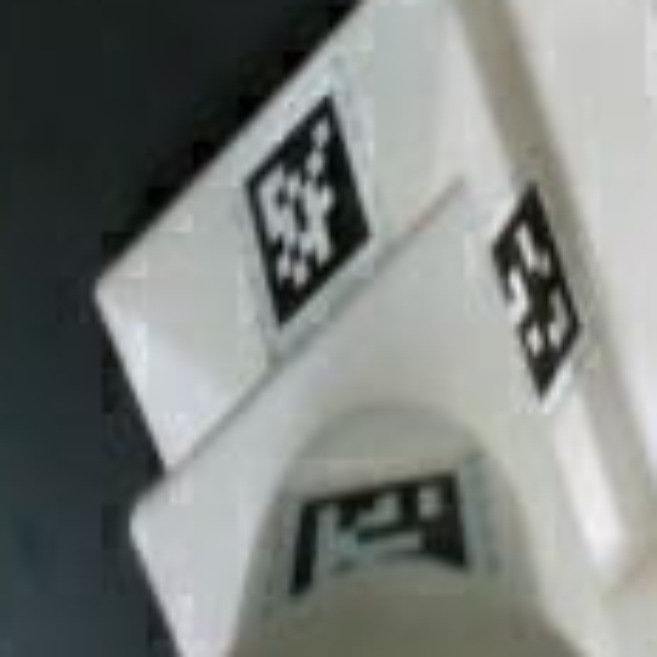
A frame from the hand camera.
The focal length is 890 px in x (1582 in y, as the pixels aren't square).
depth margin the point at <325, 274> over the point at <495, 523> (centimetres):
6.1
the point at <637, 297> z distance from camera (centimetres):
15.9
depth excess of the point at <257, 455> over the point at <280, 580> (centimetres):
2.8
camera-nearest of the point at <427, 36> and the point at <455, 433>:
point at <455, 433>
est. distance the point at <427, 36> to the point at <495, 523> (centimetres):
7.6
